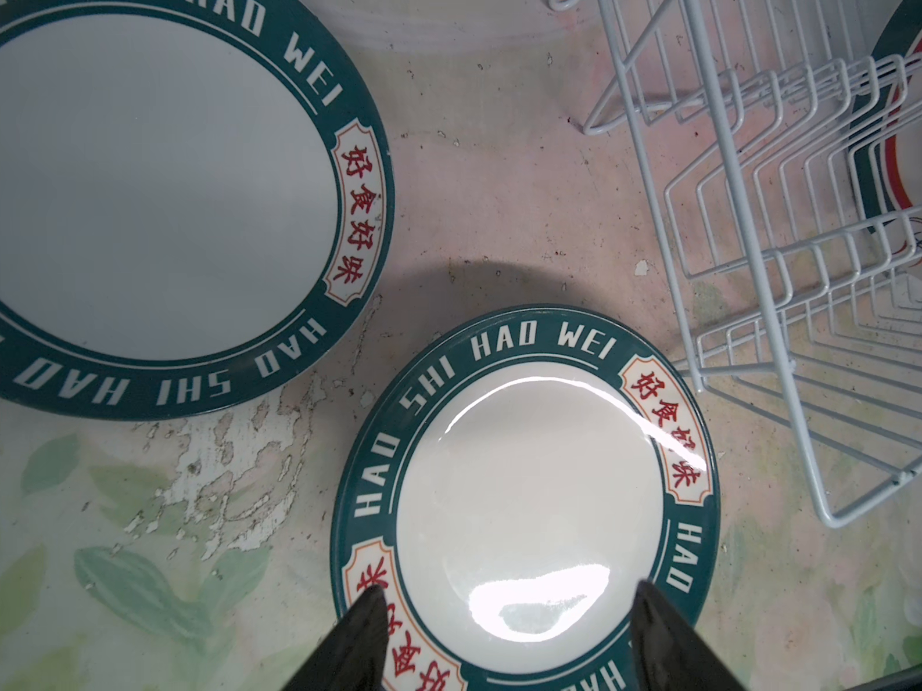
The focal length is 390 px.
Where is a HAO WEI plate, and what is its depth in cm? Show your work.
Position in the image: (531, 481)
Endpoints: (337, 498), (718, 498)
Size in pixels = 718 - 337 = 381 px
Real size: about 19.9 cm
Distance = focal length * real size / size in pixels = 390 * 19.9 / 381 = 20.4 cm
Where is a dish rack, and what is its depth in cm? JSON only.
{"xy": [879, 363], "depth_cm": 33.6}
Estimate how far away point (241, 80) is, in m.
0.170
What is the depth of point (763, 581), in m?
0.292
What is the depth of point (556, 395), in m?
0.213
